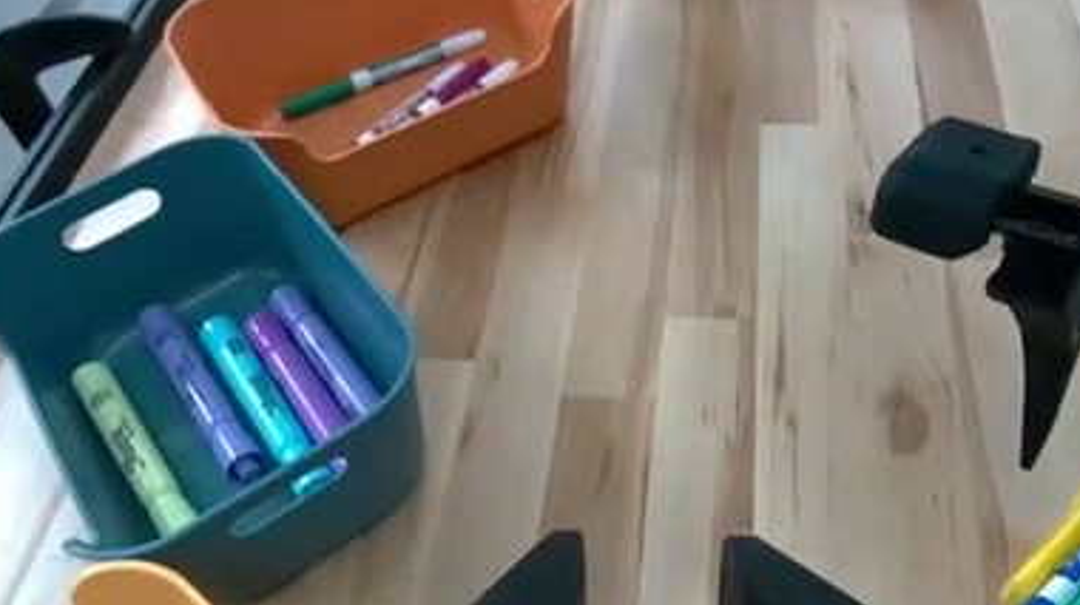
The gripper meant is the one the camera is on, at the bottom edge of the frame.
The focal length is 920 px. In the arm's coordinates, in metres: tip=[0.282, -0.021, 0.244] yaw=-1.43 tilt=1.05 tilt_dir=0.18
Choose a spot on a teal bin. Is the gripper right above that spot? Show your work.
Teal bin: at (231, 240)
Spot straight below the gripper: below the image
Error right in the image ≈ -0.203 m
Error up in the image ≈ 0.318 m
Image right, in the arm's axes = (cos(yaw), sin(yaw)) = (cos(-1.43), sin(-1.43)) = (0.140, -0.990)
Image up, in the arm's axes = (-sin(yaw), cos(yaw)) = (0.990, 0.140)
Move = error right × image right + error up × image up = -0.203 × (0.140, -0.990) + 0.318 × (0.990, 0.140) = (0.286, 0.245) m
Goal = tip + move = (0.282, -0.021) + (0.286, 0.245) = (0.568, 0.224) m
Distance to move = √(0.286² + 0.245²) = 0.377 m
Lined up (within 0.02 m)? 0.377 ≥ 0.02, so no
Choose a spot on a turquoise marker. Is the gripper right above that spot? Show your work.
Turquoise marker: at (225, 345)
Spot straight below the gripper: below the image
Error right in the image ≈ -0.194 m
Error up in the image ≈ 0.253 m
Image right, in the arm's axes = (cos(yaw), sin(yaw)) = (cos(-1.43), sin(-1.43)) = (0.140, -0.990)
Image up, in the arm's axes = (-sin(yaw), cos(yaw)) = (0.990, 0.140)
Move = error right × image right + error up × image up = -0.194 × (0.140, -0.990) + 0.253 × (0.990, 0.140) = (0.223, 0.227) m
Goal = tip + move = (0.282, -0.021) + (0.223, 0.227) = (0.505, 0.206) m
Distance to move = √(0.223² + 0.227²) = 0.318 m
Lined up (within 0.02 m)? 0.318 ≥ 0.02, so no
